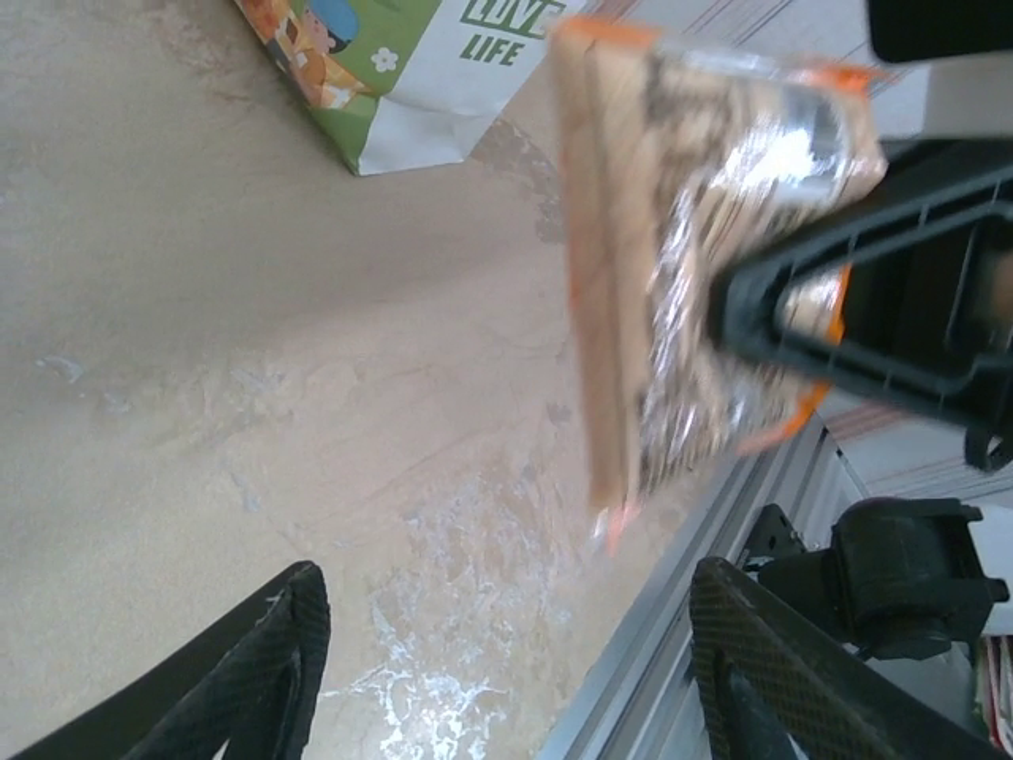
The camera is 263 mm above the tabletop.
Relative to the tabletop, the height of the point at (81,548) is 0 mm.
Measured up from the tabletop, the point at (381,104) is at 52 mm.
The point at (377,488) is 0 mm above the tabletop.
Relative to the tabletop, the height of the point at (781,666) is 224 mm.
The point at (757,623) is 222 mm above the tabletop.
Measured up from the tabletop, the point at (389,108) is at 51 mm.
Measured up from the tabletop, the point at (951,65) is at 262 mm.
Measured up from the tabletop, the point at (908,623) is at 113 mm.
